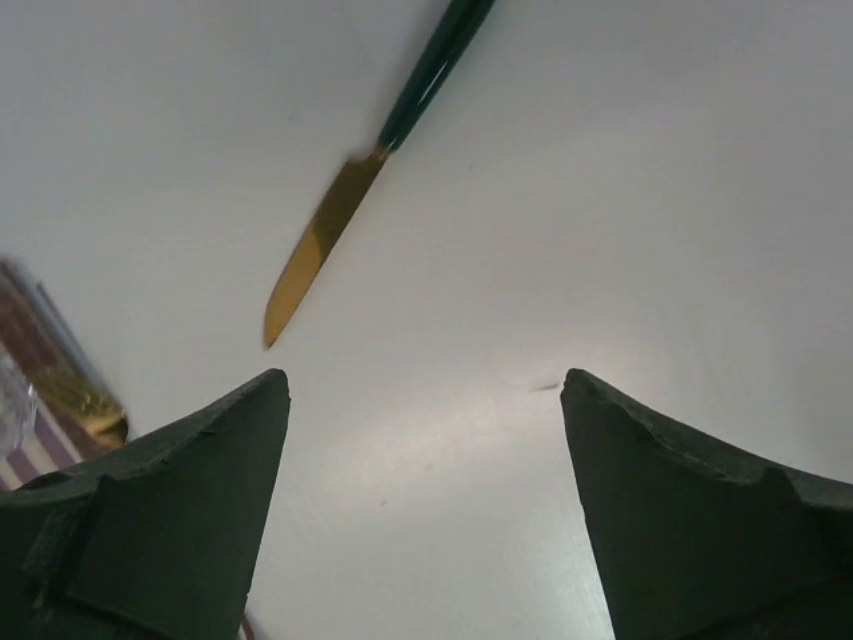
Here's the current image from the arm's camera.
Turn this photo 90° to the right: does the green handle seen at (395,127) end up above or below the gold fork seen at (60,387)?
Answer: below
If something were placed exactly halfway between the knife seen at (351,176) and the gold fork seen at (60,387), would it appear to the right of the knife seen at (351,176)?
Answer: no
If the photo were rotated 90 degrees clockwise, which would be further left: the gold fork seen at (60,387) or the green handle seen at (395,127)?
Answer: the gold fork
